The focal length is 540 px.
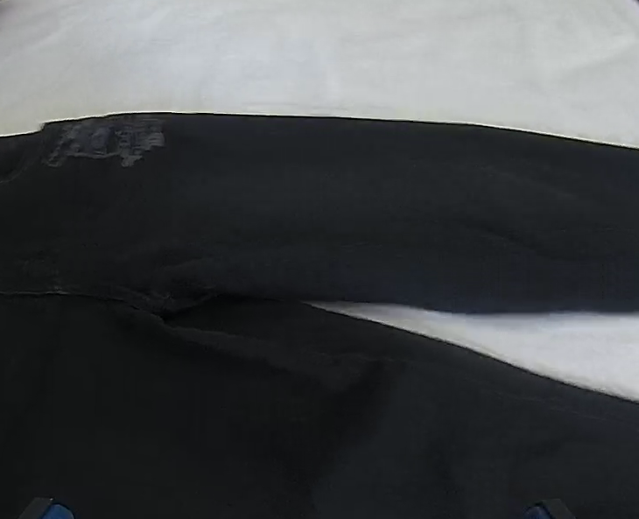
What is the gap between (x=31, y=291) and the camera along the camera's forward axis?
1.100 feet

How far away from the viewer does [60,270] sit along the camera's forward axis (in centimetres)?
34.5

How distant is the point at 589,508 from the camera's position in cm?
23.6

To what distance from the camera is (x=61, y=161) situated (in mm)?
434
